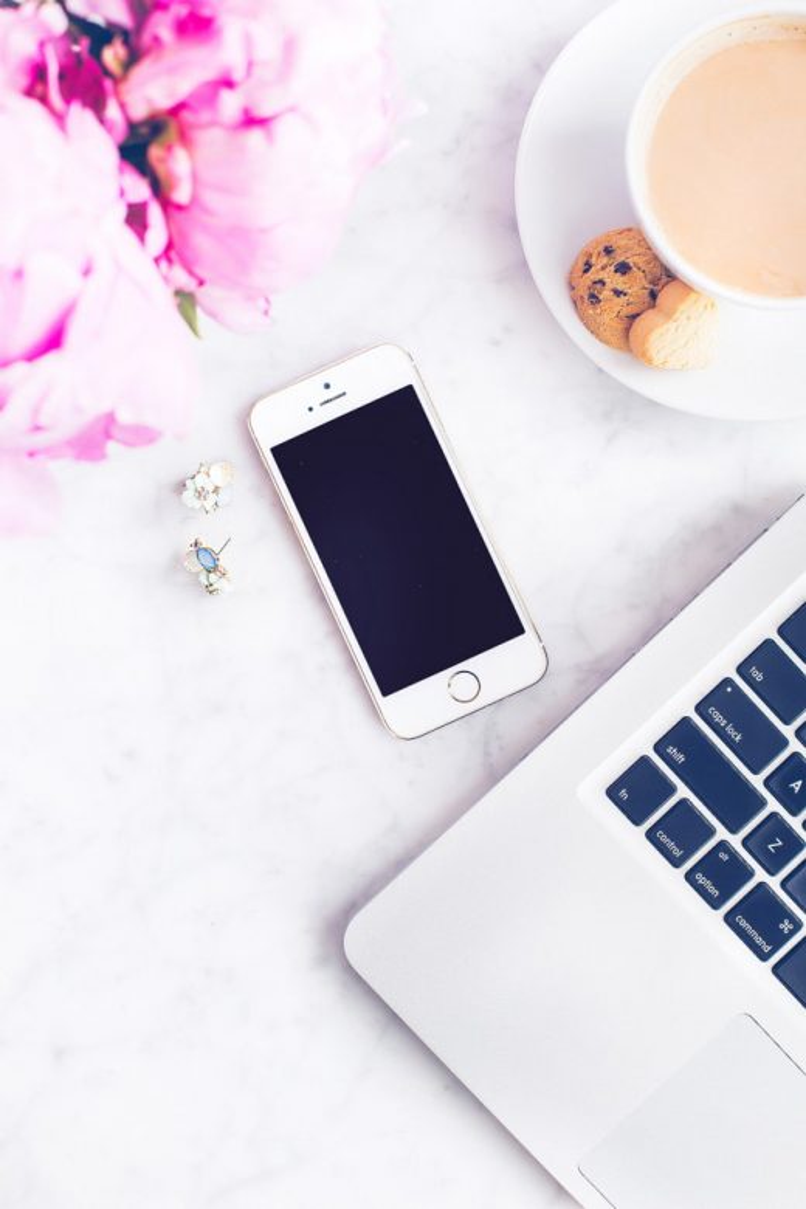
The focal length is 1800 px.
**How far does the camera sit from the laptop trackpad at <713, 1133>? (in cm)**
58.1 cm.

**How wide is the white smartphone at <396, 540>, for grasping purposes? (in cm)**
5.8 cm.

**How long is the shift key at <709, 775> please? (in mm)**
38 mm.

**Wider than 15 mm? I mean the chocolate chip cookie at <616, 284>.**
Yes.

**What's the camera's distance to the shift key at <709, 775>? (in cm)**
57.4 cm.

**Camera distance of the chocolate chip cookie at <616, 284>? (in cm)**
55.9 cm.

